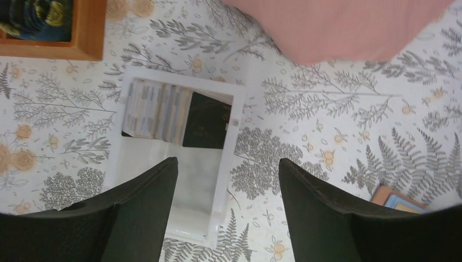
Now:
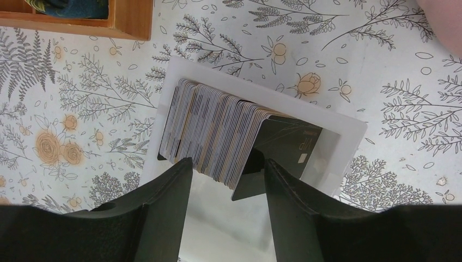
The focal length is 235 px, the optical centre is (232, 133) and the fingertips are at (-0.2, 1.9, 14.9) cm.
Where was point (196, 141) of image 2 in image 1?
[148, 116]
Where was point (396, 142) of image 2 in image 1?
[275, 116]
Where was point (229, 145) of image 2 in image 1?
[170, 114]
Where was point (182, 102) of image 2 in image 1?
[136, 92]
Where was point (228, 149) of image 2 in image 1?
[169, 117]
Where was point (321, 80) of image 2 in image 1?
[225, 81]
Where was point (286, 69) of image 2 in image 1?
[202, 75]
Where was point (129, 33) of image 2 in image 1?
[87, 53]
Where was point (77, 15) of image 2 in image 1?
[46, 38]
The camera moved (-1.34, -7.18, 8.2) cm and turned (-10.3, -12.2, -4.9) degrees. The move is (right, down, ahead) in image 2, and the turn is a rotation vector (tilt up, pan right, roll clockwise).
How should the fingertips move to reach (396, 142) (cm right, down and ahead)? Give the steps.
Same point in image 1: (275, 116)
Lens distortion: small
With the camera's turn undone = (275, 116) rotated by (10.3, 12.2, 4.9) degrees = (335, 76)
Disparity in y = 76 − 142 = -66 px
Pixels from centre = 76 − 133 = -57 px
Depth = (focal length × move down − pixels from centre × move ahead) / disparity = (235 × (-7.18) − (-57) × 8.2) / (-66) = (-1687.3 − (-467.4)) / (-66) = -1219.9 / (-66) = 18.5 cm
Right of the camera ≈ 13.1 cm
Down from the camera ≈ 0.7 cm
Offset = (right, down, depth) − fingertips = (13.1, 0.7, 18.5) − (-0.2, 1.9, 14.9) = (13.3, -1.2, 3.6) cm
Is that point where the fingertips would close? no
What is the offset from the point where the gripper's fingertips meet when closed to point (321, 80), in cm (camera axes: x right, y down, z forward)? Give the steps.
Same point in image 1: (225, 81)
Lens distortion: small
With the camera's turn undone = (225, 81) rotated by (10.3, 12.2, 4.9) degrees = (284, 35)
Disparity in y = 35 − 80 = -45 px
Pixels from centre = 35 − 133 = -98 px
Depth = (focal length × move down − pixels from centre × move ahead) / disparity = (235 × (-7.18) − (-98) × 8.2) / (-45) = (-1687.3 − (-803.6)) / (-45) = -883.7 / (-45) = 19.6 cm
Right of the camera = (x − centre x) × depth / focal length = (321 − 232) × 19.6 / 235 = 7.4 cm
Down from the camera = (y − centre y) × depth / focal length = (80 − 133) × 19.6 / 235 = -4.4 cm
Offset = (right, down, depth) − fingertips = (7.4, -4.4, 19.6) − (-0.2, 1.9, 14.9) = (7.6, -6.3, 4.7) cm
Is that point where the fingertips would close? no
